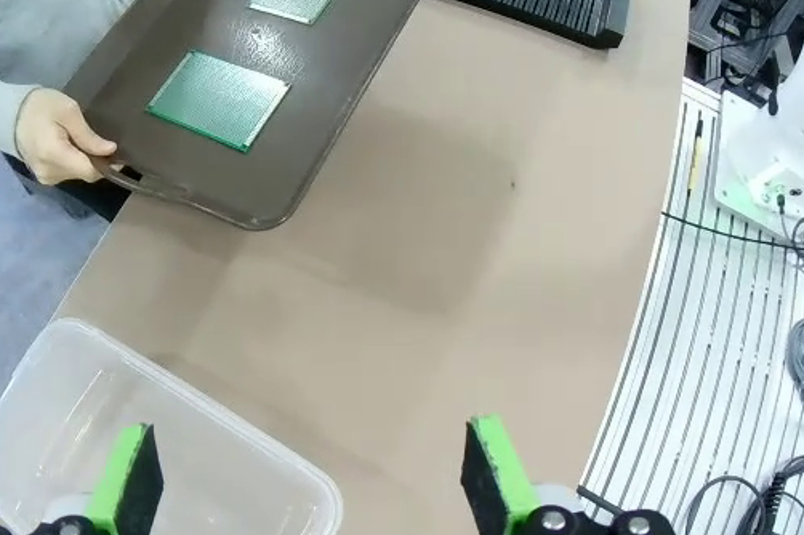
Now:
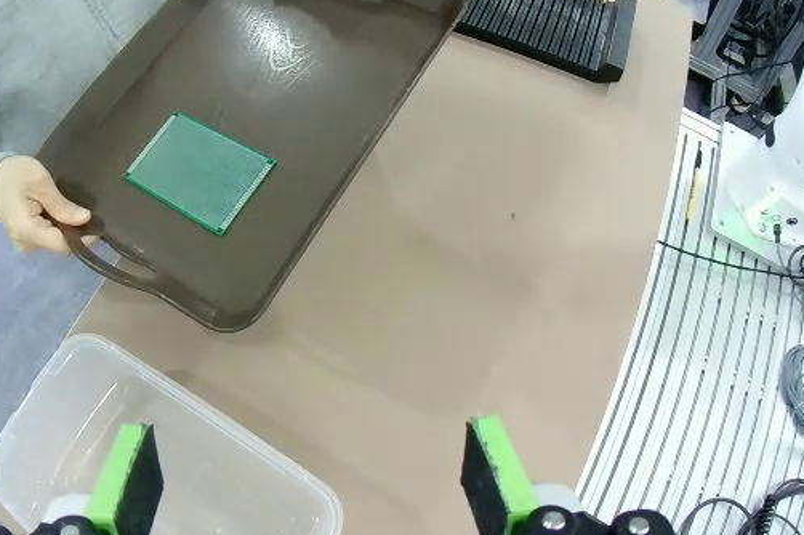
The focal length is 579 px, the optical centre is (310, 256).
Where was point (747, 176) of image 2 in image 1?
[750, 146]
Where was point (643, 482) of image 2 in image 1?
[650, 460]
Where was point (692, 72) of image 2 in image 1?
[689, 42]
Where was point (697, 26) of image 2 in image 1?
out of view
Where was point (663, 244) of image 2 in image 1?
[666, 215]
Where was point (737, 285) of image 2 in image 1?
[741, 257]
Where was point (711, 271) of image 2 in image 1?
[715, 242]
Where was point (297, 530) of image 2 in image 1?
[294, 519]
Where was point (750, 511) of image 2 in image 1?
[758, 489]
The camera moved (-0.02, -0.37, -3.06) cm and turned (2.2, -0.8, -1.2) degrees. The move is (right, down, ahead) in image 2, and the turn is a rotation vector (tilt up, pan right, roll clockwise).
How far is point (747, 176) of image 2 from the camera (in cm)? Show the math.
In image 1: (750, 146)
Lens distortion: too large to triangulate
Depth by eye ~ 73.9 cm
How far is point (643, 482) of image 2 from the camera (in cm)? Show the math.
In image 1: (650, 460)
Lens distortion: too large to triangulate
Depth by eye ~ 63.8 cm
